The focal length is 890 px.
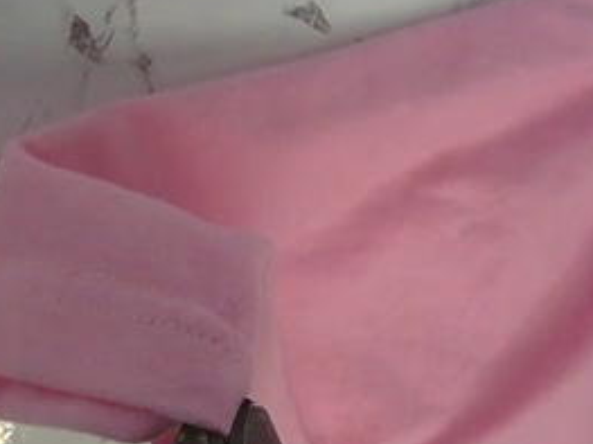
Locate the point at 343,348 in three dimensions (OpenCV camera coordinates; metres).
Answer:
(0.014, 0.038, 0.265)

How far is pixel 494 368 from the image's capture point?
0.291 meters

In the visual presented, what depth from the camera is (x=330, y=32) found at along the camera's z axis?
25.0 centimetres

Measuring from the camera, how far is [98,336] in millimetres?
146

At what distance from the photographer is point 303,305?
0.837 ft

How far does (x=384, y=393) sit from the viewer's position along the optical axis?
275 mm

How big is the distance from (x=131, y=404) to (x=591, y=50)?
19.5 cm

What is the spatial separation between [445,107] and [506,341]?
8.3 centimetres

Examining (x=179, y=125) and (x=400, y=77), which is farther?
(x=400, y=77)

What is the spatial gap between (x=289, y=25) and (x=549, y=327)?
132 millimetres

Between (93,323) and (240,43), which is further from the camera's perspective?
(240,43)

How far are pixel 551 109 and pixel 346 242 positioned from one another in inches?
2.97

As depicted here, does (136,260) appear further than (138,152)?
No

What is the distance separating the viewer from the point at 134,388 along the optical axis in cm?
14.1

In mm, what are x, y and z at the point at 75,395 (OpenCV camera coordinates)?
(-37, 29, 143)

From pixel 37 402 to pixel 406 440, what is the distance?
16.6 centimetres

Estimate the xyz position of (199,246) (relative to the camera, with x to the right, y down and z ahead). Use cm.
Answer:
(-1.8, 0.5, 15.9)

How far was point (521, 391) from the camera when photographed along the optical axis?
0.961 feet

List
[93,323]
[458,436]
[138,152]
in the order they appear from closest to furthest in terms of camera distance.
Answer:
[93,323] → [138,152] → [458,436]

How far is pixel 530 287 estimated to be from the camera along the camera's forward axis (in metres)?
0.287

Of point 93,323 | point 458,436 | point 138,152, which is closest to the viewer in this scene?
point 93,323

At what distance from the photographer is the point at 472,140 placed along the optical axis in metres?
0.266
